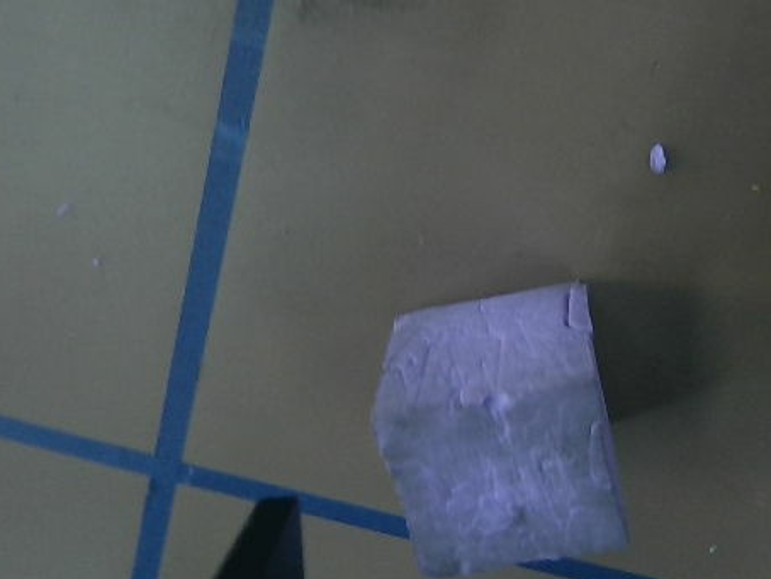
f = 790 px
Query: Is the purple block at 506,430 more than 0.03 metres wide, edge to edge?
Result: Yes
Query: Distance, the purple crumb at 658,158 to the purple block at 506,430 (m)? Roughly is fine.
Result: My estimate is 0.09 metres.
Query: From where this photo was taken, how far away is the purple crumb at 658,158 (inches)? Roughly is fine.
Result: Estimated at 10 inches.
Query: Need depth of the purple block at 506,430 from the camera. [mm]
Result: Maybe 221 millimetres.
